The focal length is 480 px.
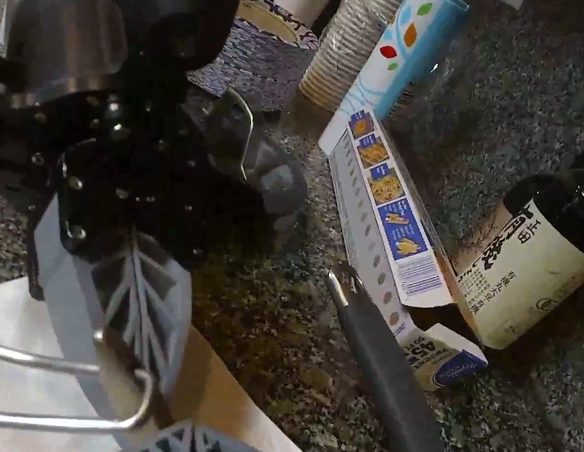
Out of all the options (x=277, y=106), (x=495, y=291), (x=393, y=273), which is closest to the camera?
(x=393, y=273)

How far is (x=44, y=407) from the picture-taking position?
0.496 feet

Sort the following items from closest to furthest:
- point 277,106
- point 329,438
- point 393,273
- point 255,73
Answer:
point 329,438 < point 393,273 < point 255,73 < point 277,106

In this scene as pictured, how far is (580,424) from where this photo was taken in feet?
1.220

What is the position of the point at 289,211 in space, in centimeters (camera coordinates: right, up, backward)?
(-0.1, 1.2, -37.9)

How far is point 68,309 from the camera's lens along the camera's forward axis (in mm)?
130

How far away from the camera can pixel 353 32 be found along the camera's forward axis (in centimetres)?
68.4

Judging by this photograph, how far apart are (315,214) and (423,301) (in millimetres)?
185

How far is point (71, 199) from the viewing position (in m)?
0.133

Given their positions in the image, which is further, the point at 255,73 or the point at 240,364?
the point at 255,73

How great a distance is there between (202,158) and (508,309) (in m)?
0.278

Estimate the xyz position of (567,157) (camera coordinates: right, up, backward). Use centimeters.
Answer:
(27.4, 7.1, -49.6)

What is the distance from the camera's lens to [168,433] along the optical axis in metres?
0.105

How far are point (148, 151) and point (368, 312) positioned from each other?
0.498ft

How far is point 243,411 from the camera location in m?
0.198

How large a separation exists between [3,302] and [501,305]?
335 mm

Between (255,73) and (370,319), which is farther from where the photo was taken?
(255,73)

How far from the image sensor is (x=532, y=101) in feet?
1.862

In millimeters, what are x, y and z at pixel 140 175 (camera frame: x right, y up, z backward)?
(-51, 19, -161)

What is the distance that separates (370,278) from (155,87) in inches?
10.26

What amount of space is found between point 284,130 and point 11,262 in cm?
40.8

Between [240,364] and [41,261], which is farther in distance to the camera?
[240,364]

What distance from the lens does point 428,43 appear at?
0.527 metres
